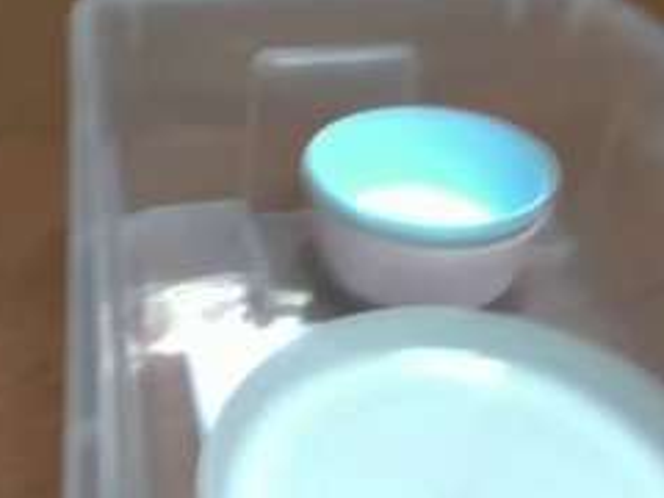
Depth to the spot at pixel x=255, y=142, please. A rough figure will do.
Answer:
About 0.49 m
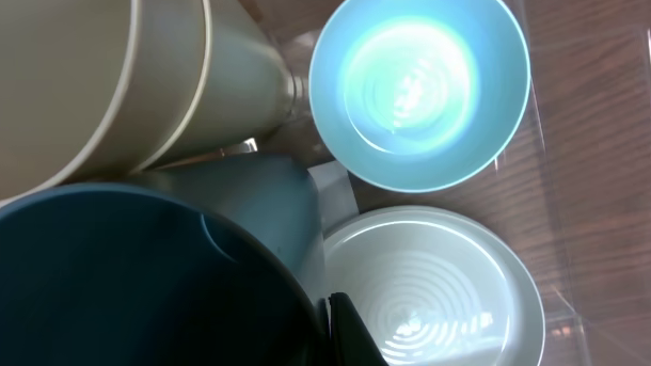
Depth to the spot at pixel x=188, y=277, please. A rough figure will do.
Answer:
About 0.17 m
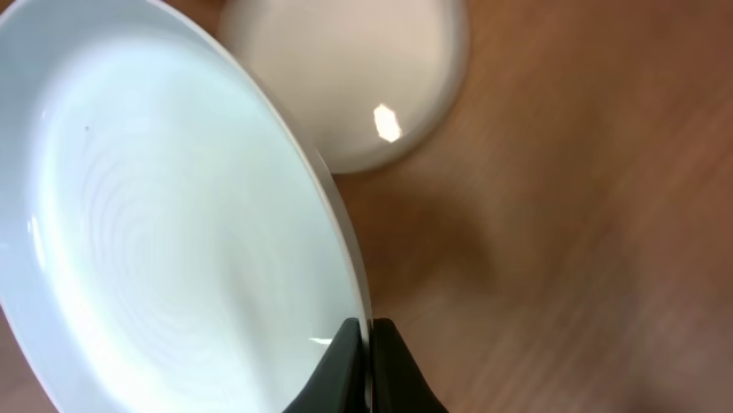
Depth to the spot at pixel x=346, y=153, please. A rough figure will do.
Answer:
About 0.28 m
